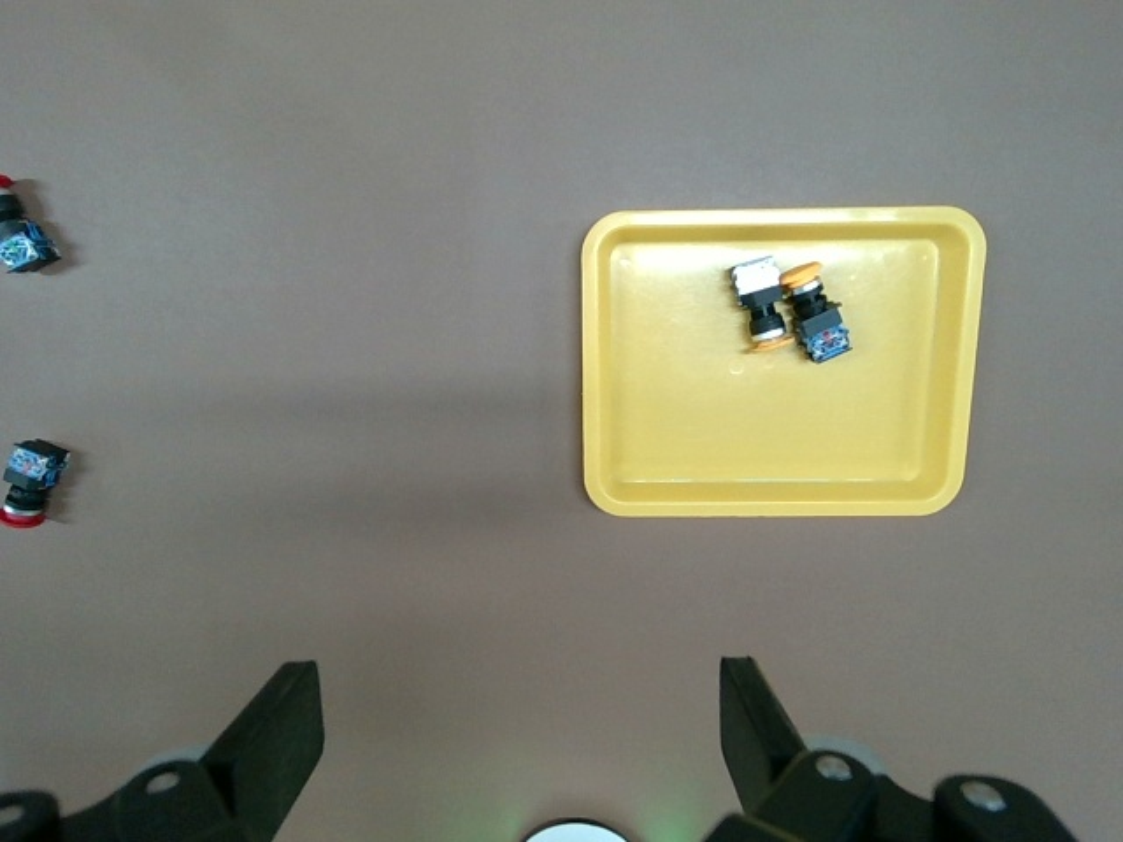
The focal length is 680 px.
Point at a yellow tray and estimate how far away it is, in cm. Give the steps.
Pixel: (704, 425)
Edge pixels: (583, 361), (972, 361)
Apparent span = 972 - 583 = 389 px
Actual span ≈ 33.0 cm
Depth = focal length * actual span / apparent span = 680 * 33.0 / 389 = 57.7 cm
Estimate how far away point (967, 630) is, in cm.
64.3
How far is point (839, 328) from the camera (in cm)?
56.7
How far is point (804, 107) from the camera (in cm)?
56.1
